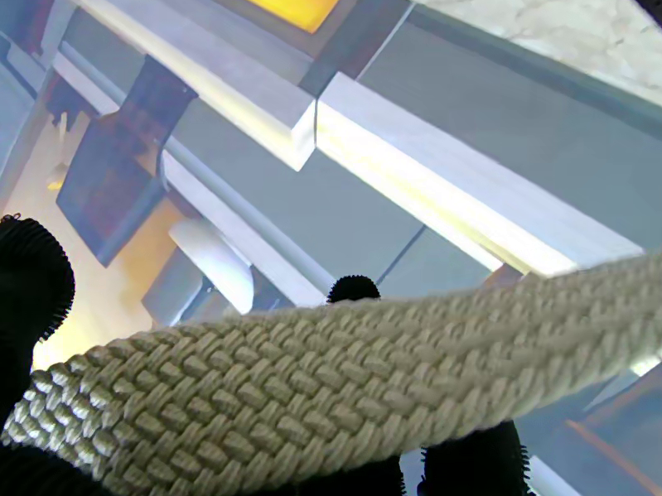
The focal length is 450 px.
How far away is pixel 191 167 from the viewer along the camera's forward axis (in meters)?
0.514

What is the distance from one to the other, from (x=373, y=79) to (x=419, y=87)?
0.149ft

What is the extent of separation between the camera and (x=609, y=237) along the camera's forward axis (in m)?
0.359

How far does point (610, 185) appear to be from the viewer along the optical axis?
1.199ft

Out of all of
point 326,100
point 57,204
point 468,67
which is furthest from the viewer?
point 57,204

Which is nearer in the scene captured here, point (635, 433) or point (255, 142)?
point (635, 433)

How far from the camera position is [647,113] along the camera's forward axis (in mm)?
366

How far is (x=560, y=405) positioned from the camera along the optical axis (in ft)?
1.138

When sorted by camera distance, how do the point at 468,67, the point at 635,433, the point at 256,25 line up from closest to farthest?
1. the point at 635,433
2. the point at 468,67
3. the point at 256,25

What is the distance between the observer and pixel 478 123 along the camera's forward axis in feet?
1.331

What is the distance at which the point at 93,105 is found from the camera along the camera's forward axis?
1.973 feet

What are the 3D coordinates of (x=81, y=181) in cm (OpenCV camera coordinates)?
(-35.1, -9.4, 59.2)

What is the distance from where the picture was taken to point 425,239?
1.323ft

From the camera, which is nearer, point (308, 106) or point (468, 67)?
point (468, 67)

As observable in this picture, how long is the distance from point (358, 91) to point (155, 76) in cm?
28.0

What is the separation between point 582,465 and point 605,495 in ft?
0.068

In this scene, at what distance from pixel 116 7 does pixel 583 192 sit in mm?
614

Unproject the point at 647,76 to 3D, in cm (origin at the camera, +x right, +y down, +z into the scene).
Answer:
(19.6, -10.8, 32.8)

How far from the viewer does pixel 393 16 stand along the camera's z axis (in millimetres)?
451

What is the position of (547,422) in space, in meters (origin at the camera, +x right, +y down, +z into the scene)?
(0.150, 0.125, 0.348)

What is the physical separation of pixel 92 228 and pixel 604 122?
55.8cm

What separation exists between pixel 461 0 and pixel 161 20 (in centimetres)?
38.4
